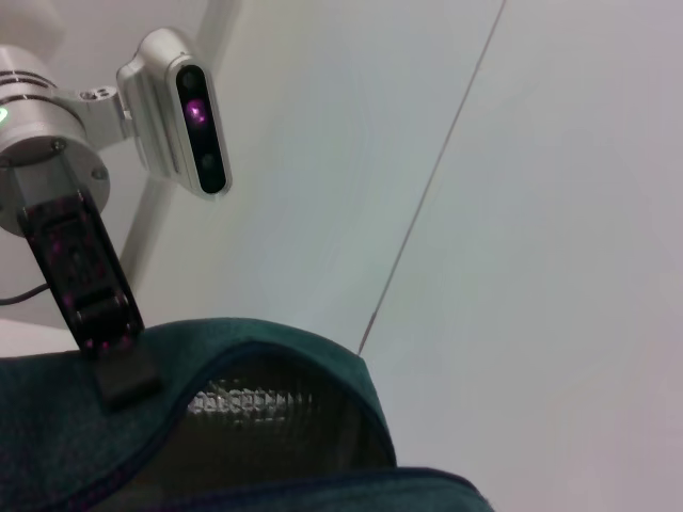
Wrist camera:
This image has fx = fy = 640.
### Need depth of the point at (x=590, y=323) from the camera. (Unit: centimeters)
Approx. 43.8cm

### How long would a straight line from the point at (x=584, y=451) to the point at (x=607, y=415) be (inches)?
Approx. 1.2in

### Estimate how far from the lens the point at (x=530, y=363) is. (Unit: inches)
Approx. 18.4in

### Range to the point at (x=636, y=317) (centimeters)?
Approx. 41.7cm

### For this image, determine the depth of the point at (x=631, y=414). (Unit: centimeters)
Approx. 41.3cm

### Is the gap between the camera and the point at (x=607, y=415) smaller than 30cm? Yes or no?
No

